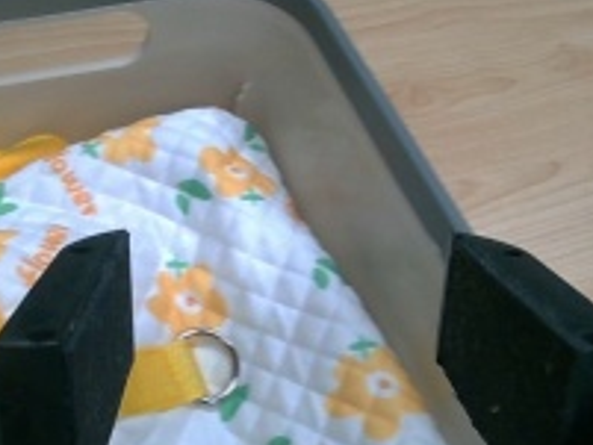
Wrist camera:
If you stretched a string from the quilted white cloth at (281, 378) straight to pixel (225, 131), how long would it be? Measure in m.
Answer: 0.094 metres
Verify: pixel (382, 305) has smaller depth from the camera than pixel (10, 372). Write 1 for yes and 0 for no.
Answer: 0
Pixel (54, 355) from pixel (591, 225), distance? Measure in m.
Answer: 0.287 metres
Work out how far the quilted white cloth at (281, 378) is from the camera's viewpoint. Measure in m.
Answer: 0.201 metres
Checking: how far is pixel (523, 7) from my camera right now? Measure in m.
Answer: 0.399 metres
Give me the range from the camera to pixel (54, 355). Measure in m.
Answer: 0.068 metres
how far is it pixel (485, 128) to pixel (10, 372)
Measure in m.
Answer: 0.299 metres
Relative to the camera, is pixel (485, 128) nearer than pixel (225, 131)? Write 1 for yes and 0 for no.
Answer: 0
